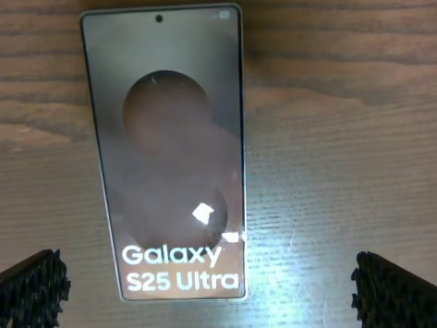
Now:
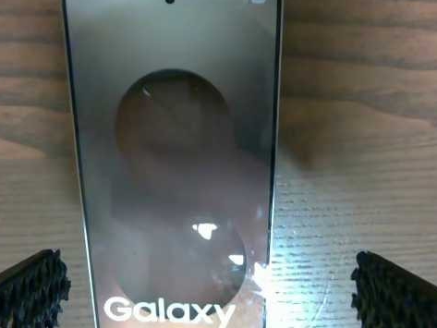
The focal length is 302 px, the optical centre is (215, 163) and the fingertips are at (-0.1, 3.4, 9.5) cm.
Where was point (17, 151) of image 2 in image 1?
[49, 138]
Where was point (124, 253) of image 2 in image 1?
[134, 211]
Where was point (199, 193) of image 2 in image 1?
[189, 163]
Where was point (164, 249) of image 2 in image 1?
[165, 207]
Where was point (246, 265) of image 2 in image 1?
[227, 216]
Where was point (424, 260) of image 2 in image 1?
[365, 207]
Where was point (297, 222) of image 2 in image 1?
[265, 182]
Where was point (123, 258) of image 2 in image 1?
[135, 215]
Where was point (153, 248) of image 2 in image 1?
[156, 206]
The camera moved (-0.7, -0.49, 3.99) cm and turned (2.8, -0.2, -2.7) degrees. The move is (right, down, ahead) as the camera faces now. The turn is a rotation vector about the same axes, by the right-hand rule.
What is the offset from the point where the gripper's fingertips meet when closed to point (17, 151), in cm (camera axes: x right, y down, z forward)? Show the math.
Same point in image 1: (49, 138)
Lens distortion: small
With the camera's turn undone = (49, 138) rotated by (-2.8, 0.2, 2.7) degrees = (52, 145)
Shift in x = 52 - 17 = 35 px
Pixels from centre = 52 - 215 = -163 px
Depth = (focal length · move right - pixels from centre · move ahead) / shift = (302 · (-0.7) - (-163) · 3.99) / 35 = (-211.4 - (-650.37)) / 35 = 438.97 / 35 = 12.5 cm
Right of the camera = (x - centre x) · depth / focal length = (17 - 215) · 12.5 / 302 = -8.2 cm
Down from the camera = (y - centre y) · depth / focal length = (151 - 163) · 12.5 / 302 = -0.5 cm
From the fingertips = (right, down, depth) - fingertips = (-8.2, -0.5, 12.5) - (-0.1, 3.4, 9.5) = (-8.1, -3.9, 3.0) cm
Between the fingers? no
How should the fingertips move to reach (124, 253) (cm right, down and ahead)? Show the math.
Same point in image 1: (134, 211)
Lens distortion: small
With the camera's turn undone = (134, 211) rotated by (-2.8, 0.2, 2.7) degrees = (132, 222)
Shift in y = 222 - 253 = -31 px
Pixels from centre = 222 - 163 = 59 px
Depth = (focal length · move down - pixels from centre · move ahead) / shift = (302 · (-0.49) - 59 · 3.99) / (-31) = (-147.98 - 235.41) / (-31) = -383.39 / (-31) = 12.4 cm
Right of the camera = (x - centre x) · depth / focal length = (124 - 215) · 12.4 / 302 = -3.7 cm
Down from the camera = (y - centre y) · depth / focal length = (253 - 163) · 12.4 / 302 = 3.7 cm
From the fingertips = (right, down, depth) - fingertips = (-3.7, 3.7, 12.4) - (-0.1, 3.4, 9.5) = (-3.6, 0.3, 2.9) cm
Between the fingers? no
